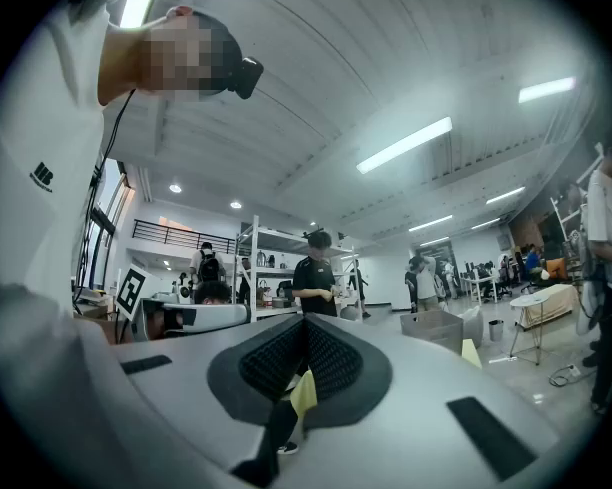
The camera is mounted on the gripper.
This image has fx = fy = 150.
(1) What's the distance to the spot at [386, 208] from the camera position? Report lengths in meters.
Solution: 3.066 meters
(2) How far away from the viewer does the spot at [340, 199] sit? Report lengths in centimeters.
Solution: 308.0 centimeters
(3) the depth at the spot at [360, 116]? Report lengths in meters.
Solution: 1.355 meters
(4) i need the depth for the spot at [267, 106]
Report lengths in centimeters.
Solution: 121.7 centimeters
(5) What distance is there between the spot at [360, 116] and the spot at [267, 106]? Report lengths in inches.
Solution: 41.9 inches
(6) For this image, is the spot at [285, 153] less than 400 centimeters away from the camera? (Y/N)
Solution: Y
